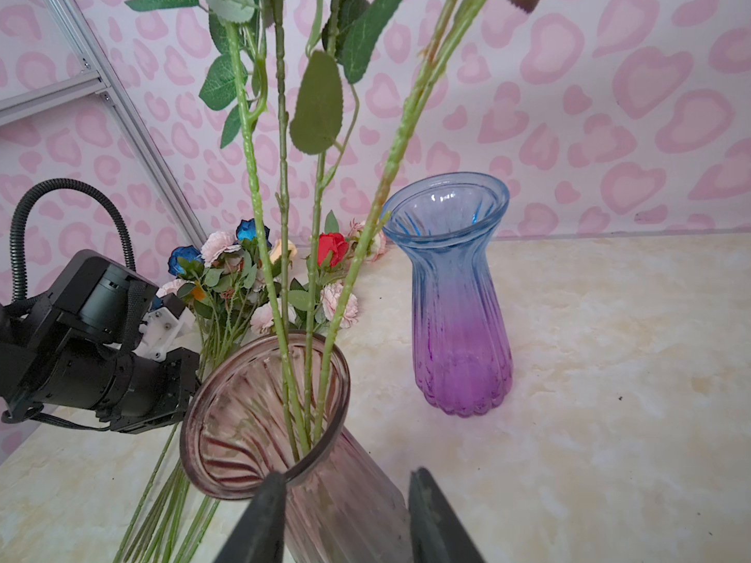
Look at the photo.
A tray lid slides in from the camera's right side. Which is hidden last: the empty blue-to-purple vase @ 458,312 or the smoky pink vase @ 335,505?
the smoky pink vase
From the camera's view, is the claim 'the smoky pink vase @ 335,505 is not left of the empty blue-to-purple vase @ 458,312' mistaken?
yes
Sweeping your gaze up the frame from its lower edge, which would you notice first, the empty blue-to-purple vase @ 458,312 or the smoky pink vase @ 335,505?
the smoky pink vase
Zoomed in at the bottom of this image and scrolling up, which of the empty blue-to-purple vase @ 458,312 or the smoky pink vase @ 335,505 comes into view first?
the smoky pink vase
